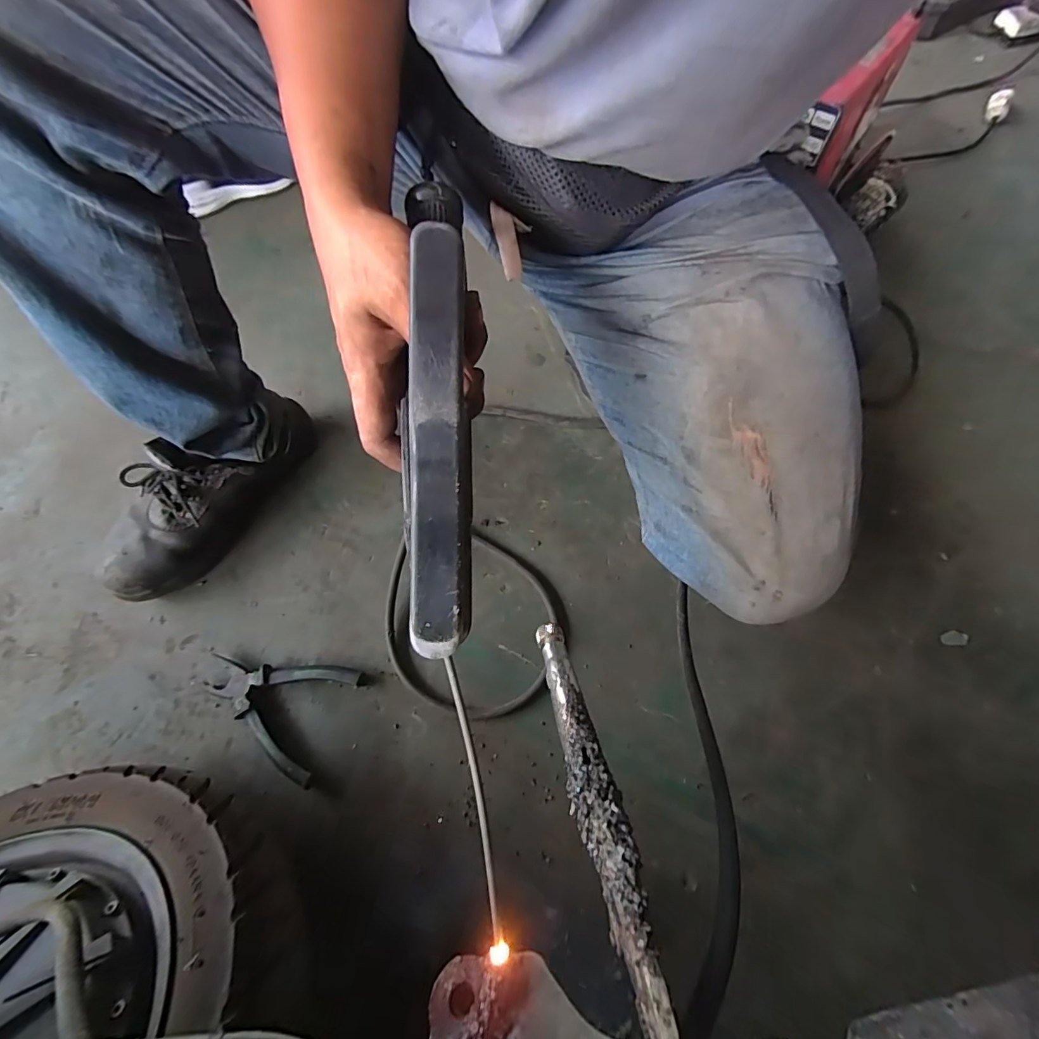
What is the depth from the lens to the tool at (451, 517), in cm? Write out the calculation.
Opposite edges: (451, 192), (495, 946)
Actual size parallel to the image plane ≈ 37.4 cm
Size in the image = √((495 - 451)² + (946 - 192)²) = 755 px
Focal length ≈ 490 px
Depth = focal length · actual size / size in the image = 490 · 37.4 / 755 = 24.3 cm
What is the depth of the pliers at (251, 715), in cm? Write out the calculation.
Opposite edges: (212, 652), (308, 788)
Actual size parallel to the image plane ≈ 17.7 cm
Size in the image = √((308 - 212)² + (788 - 652)²) = 166 px
Depth = focal length · actual size / size in the image = 490 · 17.7 / 166 = 52.2 cm
